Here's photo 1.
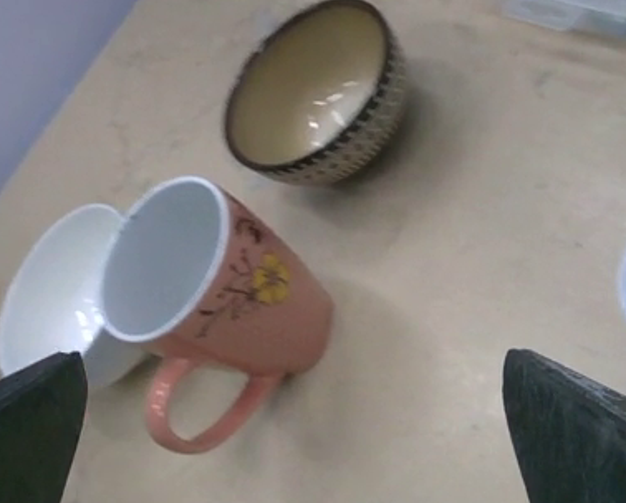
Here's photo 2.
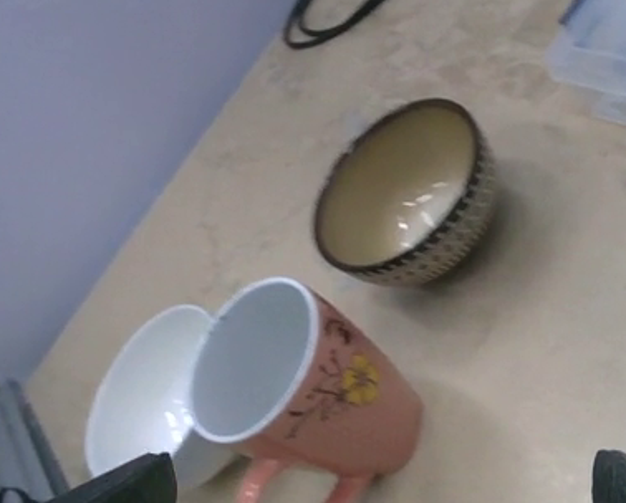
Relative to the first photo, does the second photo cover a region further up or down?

up

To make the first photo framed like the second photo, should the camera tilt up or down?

up

